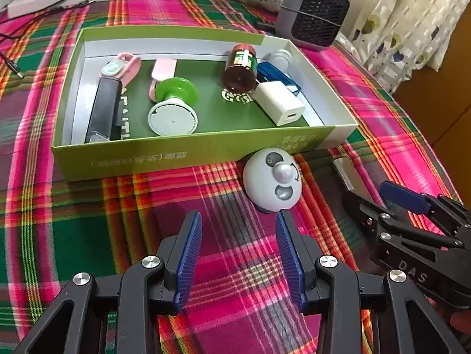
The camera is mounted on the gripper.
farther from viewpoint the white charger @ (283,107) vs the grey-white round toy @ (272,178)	white charger
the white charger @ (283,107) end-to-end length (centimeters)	4.8
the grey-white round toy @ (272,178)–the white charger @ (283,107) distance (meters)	0.076
